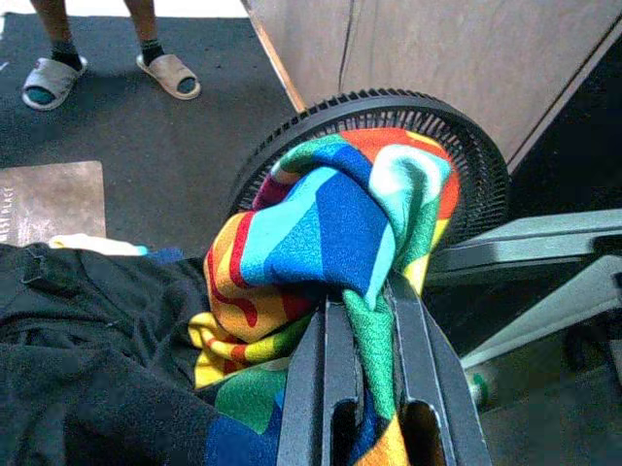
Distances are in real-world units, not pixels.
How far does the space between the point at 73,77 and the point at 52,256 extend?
1.081 meters

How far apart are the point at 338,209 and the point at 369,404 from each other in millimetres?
41

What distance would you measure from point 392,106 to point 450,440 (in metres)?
0.298

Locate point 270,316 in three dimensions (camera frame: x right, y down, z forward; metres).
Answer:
(-0.012, 0.023, 0.109)

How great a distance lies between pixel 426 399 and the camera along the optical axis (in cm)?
6.7

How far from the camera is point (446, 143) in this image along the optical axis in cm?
37.2

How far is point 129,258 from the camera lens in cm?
28.0

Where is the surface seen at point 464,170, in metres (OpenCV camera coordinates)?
(0.149, -0.064, 0.397)

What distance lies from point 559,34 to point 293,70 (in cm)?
88.2

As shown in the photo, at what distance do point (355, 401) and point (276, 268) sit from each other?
34 millimetres

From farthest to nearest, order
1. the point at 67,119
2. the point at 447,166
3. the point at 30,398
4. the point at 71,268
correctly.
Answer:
the point at 67,119 → the point at 71,268 → the point at 30,398 → the point at 447,166

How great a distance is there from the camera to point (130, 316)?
0.264 metres

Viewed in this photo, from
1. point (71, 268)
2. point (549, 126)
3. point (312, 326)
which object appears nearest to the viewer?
point (312, 326)

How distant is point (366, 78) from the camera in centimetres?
85.1

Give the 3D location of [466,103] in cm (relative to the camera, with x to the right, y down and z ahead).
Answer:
(22.9, -19.9, 60.0)

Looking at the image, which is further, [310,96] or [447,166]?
[310,96]

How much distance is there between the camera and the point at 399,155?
0.099 meters

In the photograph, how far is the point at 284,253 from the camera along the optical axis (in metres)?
0.089

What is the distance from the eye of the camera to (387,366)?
0.076m

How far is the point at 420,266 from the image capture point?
0.098m

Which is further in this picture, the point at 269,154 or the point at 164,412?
the point at 269,154

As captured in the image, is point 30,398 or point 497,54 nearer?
point 30,398

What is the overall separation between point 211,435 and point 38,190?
3.325ft
